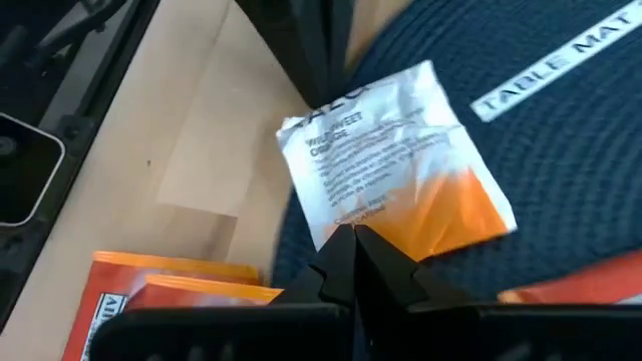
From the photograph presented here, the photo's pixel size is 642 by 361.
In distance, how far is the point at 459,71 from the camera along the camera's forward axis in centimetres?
12.6

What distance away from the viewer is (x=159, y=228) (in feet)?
0.445

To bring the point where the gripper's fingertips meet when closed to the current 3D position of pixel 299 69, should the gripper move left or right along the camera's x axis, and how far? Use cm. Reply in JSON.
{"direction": "left", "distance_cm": 2.0}

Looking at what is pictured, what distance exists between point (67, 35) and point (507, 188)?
22.0cm

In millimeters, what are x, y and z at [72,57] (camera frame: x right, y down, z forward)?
(-137, -67, 173)

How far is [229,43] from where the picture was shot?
16.3 centimetres

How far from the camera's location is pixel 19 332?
0.133 meters

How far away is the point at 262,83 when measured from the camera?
0.490ft

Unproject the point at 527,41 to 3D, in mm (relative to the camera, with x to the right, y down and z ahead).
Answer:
(78, -54, 124)

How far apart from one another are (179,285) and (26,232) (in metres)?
0.087

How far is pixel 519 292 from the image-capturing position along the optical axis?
0.304 feet

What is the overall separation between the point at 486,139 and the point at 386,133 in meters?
0.037

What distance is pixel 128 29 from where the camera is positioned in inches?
7.28

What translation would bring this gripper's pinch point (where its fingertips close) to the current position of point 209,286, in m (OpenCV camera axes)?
(-0.051, 0.018, 0.002)

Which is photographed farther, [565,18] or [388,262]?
[565,18]

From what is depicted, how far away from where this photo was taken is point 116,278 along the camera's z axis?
12.2 centimetres

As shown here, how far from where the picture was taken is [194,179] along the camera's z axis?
140 mm

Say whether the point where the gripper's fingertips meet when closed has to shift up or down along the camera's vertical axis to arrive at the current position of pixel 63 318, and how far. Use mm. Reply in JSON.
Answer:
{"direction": "down", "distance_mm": 37}

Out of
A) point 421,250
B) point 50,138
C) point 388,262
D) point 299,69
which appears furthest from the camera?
point 50,138

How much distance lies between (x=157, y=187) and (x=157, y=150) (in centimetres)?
1.8

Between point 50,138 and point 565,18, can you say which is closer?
point 565,18

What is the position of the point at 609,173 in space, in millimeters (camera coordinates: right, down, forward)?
(90, -2, 102)

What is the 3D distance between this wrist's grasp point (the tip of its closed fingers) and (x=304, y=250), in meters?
0.020

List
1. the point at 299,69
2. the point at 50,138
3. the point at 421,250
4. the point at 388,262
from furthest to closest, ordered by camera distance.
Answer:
the point at 50,138, the point at 299,69, the point at 421,250, the point at 388,262

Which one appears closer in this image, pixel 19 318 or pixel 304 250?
pixel 304 250

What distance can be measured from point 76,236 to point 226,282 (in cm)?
8.2

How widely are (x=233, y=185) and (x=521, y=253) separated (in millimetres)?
107
